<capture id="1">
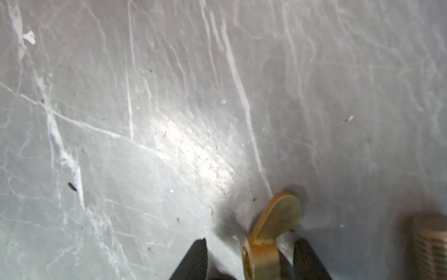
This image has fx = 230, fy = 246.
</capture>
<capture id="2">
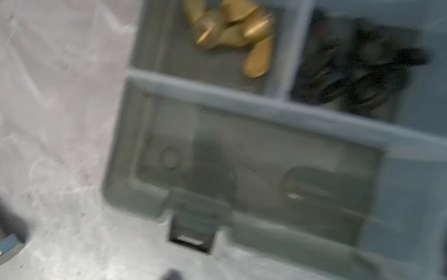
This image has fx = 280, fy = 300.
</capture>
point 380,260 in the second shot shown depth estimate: 168 mm
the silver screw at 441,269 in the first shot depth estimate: 67 mm
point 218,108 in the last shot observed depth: 187 mm
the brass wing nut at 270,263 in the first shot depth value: 87 mm
